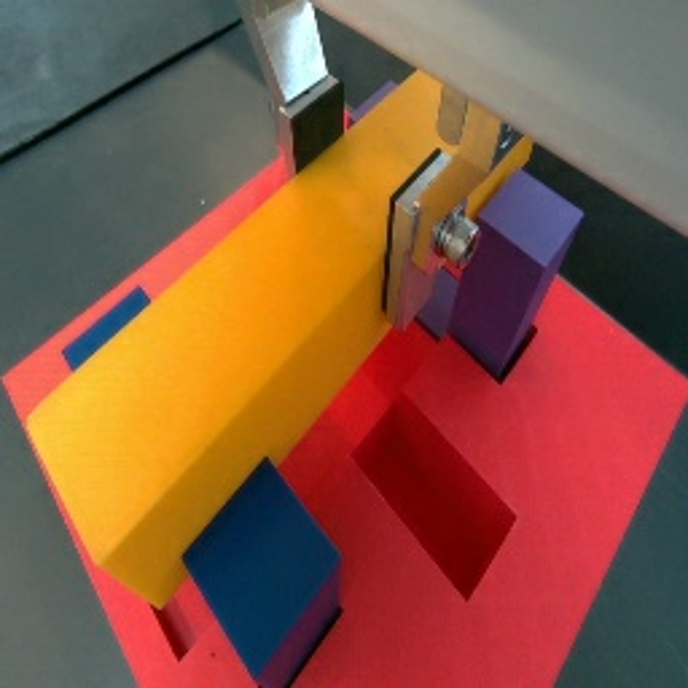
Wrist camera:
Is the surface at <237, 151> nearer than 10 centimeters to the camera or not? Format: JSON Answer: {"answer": false}
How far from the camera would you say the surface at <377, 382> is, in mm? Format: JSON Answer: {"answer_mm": 206}
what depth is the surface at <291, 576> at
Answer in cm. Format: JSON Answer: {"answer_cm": 10.7}
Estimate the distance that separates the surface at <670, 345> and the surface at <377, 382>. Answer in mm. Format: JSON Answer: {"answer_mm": 193}
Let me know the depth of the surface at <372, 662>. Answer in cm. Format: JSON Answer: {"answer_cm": 14.5}
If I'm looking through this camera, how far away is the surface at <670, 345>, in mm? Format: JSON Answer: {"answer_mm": 256}
